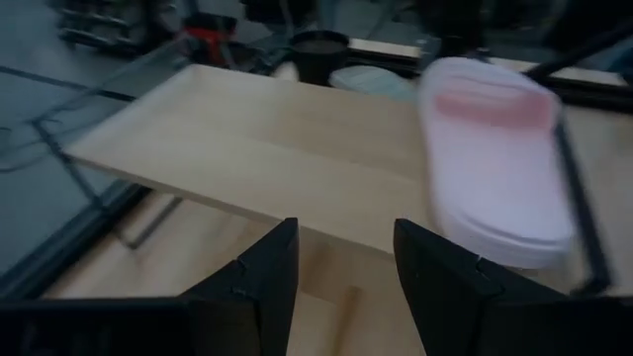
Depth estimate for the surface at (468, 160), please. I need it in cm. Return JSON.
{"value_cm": 23.9}
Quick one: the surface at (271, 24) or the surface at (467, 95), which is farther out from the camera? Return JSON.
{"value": "surface at (271, 24)"}
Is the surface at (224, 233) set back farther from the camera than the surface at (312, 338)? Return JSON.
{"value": true}
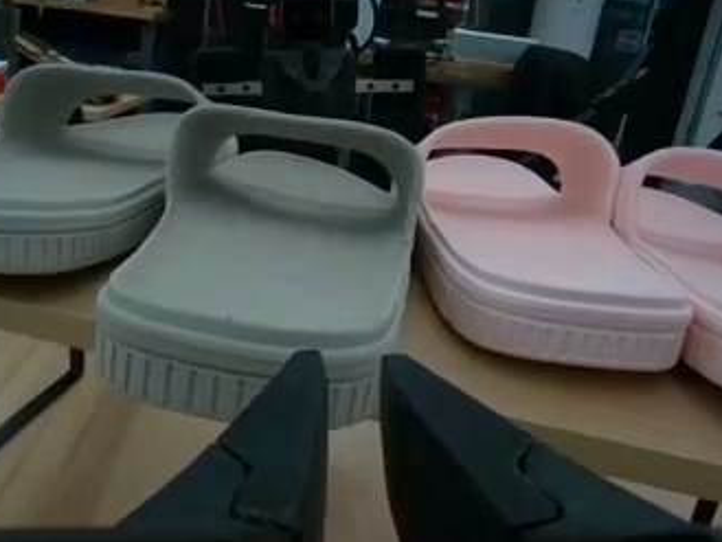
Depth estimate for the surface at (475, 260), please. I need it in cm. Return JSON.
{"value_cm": 23.9}
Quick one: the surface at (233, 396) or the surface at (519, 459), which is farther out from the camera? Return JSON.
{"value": "surface at (233, 396)"}
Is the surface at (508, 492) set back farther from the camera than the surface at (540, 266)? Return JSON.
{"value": false}
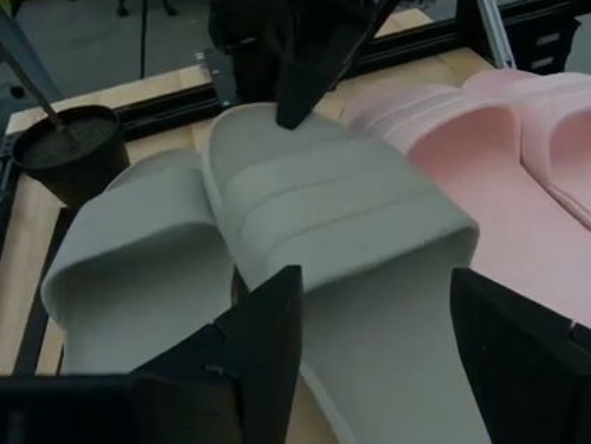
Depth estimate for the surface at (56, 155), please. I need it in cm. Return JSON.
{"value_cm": 53.6}
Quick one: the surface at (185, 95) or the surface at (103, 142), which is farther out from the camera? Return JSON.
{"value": "surface at (185, 95)"}
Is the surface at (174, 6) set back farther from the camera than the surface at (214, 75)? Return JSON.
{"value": true}
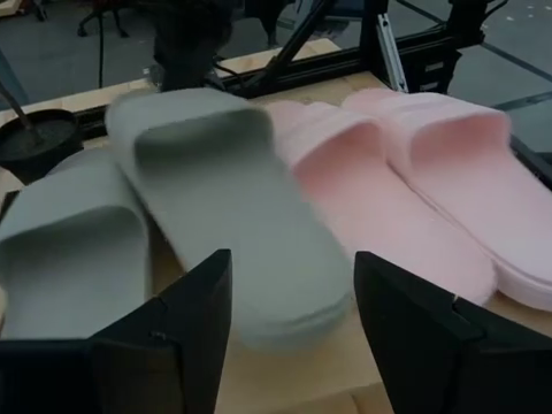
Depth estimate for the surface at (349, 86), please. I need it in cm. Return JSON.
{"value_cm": 76.3}
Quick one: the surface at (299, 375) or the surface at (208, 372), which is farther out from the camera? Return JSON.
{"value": "surface at (299, 375)"}
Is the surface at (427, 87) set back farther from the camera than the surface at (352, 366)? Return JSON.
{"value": true}
